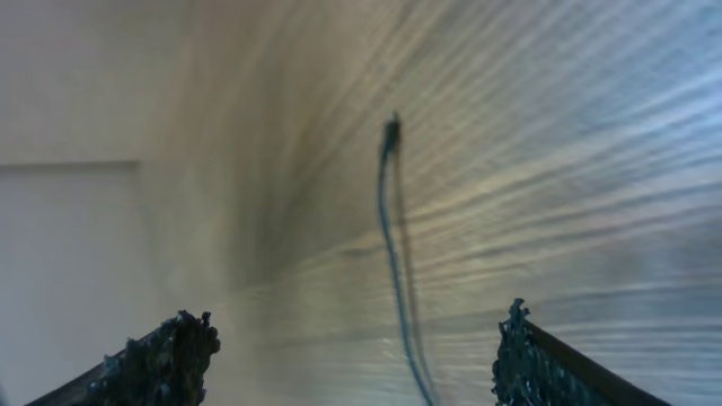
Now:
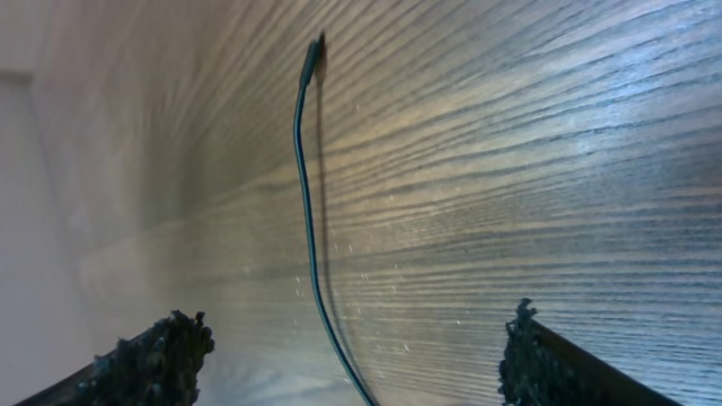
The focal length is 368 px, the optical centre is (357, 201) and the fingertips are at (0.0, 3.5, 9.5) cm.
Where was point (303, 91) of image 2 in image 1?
[381, 164]
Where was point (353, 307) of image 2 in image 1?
[447, 370]
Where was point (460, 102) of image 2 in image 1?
[538, 168]
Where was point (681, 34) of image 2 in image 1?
out of view
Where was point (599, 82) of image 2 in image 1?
[685, 143]
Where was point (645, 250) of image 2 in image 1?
out of view
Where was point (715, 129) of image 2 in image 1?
out of view
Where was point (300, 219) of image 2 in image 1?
[387, 281]
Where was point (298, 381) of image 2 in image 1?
out of view
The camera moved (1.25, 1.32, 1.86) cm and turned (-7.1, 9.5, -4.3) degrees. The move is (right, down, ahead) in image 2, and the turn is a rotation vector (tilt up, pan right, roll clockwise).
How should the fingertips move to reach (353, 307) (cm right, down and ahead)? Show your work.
Match in image 1: (447, 370)
Lens distortion: small
With the camera's turn undone = (447, 370) rotated by (7.1, -9.5, 4.3) degrees = (371, 318)
Disparity in x = 371 - 353 = 18 px
Pixels from centre = 371 - 357 = 14 px
Depth = (focal length * move right - pixels from centre * move ahead) / disparity = (368 * 1.25 - 14 * 1.86) / 18 = (460 - 26.04) / 18 = 433.96 / 18 = 24.1 cm
Right of the camera = (x - centre x) * depth / focal length = (353 - 357) * 24.1 / 368 = -0.3 cm
Down from the camera = (y - centre y) * depth / focal length = (307 - 201) * 24.1 / 368 = 6.9 cm
Offset = (right, down, depth) - fingertips = (-0.3, 6.9, 24.1) - (0.0, 3.5, 9.5) = (-0.3, 3.4, 14.6) cm
Would the fingertips close on that exact spot? no
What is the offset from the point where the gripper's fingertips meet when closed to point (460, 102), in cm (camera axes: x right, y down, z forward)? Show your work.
Match in image 1: (538, 168)
Lens distortion: small
With the camera's turn undone = (538, 168) rotated by (7.1, -9.5, 4.3) degrees = (473, 136)
Disparity in y = 136 - 102 = 34 px
Pixels from centre = 136 - 201 = -65 px
Depth = (focal length * move down - pixels from centre * move ahead) / disparity = (368 * 1.32 - (-65) * 1.86) / 34 = (485.76 - (-120.9)) / 34 = 606.66 / 34 = 17.8 cm
Right of the camera = (x - centre x) * depth / focal length = (460 - 357) * 17.8 / 368 = 5.0 cm
Down from the camera = (y - centre y) * depth / focal length = (102 - 201) * 17.8 / 368 = -4.8 cm
Offset = (right, down, depth) - fingertips = (5.0, -4.8, 17.8) - (0.0, 3.5, 9.5) = (5.0, -8.3, 8.3) cm
Would the fingertips close on that exact spot? no
